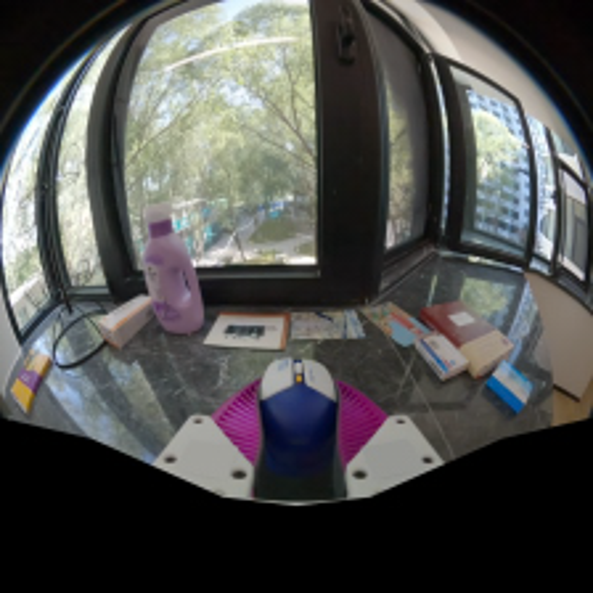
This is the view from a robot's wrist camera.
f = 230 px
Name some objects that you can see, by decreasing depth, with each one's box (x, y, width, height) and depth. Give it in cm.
1. white card: [204, 312, 85, 37], 46.7 cm
2. white card: [447, 312, 27, 14], 42.3 cm
3. dark red book: [418, 302, 77, 45], 41.5 cm
4. purple detergent bottle: [143, 204, 61, 130], 41.3 cm
5. beige box: [98, 296, 56, 53], 40.2 cm
6. white box: [416, 334, 53, 47], 34.4 cm

